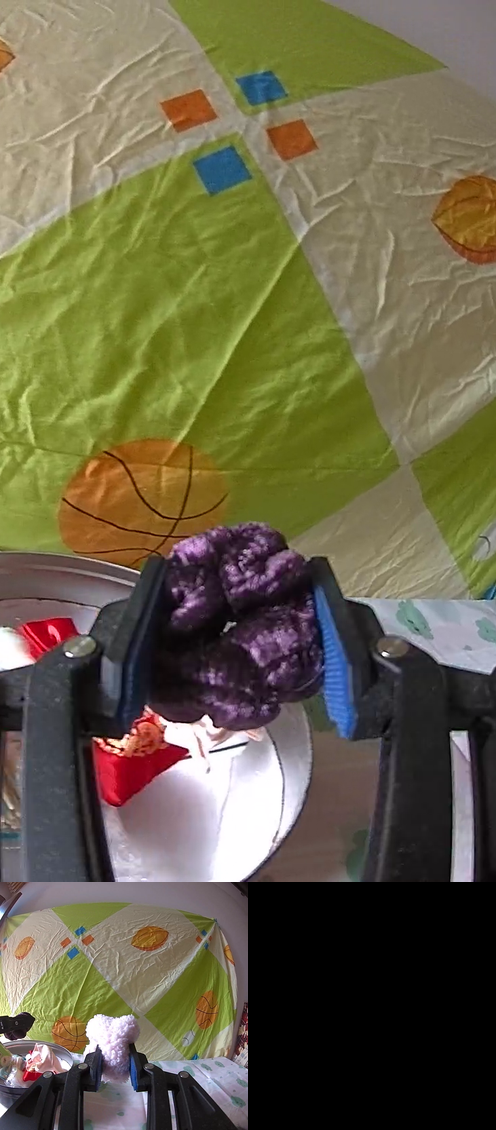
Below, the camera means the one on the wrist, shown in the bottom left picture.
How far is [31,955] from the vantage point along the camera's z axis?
1.161 feet

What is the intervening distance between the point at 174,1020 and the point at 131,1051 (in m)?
0.37

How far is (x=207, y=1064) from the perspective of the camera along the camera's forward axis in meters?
0.35

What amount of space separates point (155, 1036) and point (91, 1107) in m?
0.32

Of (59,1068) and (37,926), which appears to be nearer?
(59,1068)

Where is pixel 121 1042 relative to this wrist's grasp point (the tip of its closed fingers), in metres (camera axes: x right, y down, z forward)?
(0.007, -0.012, -0.026)

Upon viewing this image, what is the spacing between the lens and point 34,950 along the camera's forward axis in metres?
0.35

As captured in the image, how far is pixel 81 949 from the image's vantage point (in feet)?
1.20

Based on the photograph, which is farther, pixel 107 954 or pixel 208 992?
pixel 208 992

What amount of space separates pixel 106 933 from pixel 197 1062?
2.042 feet

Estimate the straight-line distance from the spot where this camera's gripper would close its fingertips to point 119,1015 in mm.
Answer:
258

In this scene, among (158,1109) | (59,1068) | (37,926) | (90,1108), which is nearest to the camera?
(158,1109)

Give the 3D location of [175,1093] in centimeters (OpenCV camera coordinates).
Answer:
(3.6, 5.7, 5.6)

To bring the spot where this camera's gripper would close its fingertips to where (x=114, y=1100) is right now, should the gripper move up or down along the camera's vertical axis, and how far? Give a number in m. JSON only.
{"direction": "down", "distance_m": 0.163}

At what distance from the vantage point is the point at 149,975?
0.38 meters

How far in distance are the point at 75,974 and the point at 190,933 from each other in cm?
51.0

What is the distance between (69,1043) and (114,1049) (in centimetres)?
37.0

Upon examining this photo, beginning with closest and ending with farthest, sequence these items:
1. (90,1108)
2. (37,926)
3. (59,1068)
(90,1108) < (59,1068) < (37,926)

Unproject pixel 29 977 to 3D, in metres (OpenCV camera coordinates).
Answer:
(-0.384, -0.126, 0.356)

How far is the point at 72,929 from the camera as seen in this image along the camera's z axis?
36.2 centimetres

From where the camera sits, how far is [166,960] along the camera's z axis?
1.259 ft

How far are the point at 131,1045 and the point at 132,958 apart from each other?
1.098ft

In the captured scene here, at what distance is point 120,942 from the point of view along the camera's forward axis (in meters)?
0.37

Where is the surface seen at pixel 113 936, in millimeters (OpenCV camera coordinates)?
(-33, -252, 370)

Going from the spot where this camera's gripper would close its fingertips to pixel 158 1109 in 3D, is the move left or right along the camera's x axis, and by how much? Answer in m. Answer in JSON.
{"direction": "right", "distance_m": 0.027}

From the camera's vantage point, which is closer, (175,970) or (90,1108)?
(90,1108)

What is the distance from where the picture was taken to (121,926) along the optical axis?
371 millimetres
